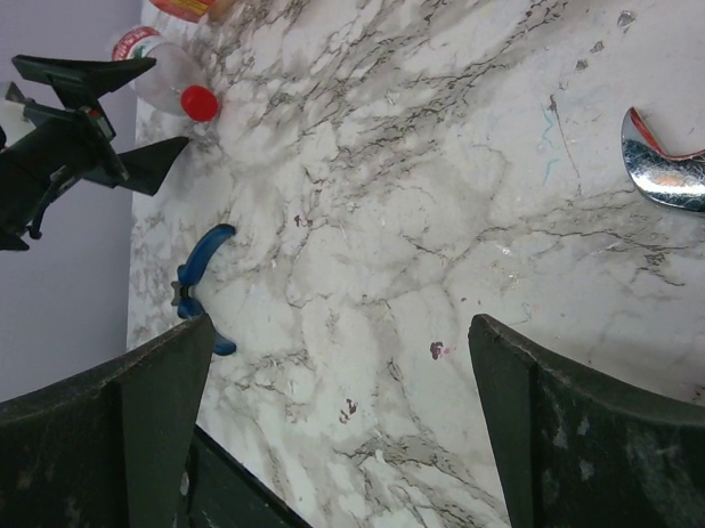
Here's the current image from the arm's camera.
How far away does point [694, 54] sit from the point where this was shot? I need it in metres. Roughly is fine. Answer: 0.14
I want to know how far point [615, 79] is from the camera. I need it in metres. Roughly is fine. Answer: 0.16
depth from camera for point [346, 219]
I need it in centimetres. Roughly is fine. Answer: 28
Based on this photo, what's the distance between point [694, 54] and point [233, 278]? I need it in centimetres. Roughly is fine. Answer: 35
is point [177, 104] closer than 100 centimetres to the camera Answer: Yes.
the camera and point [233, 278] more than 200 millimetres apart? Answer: Yes.
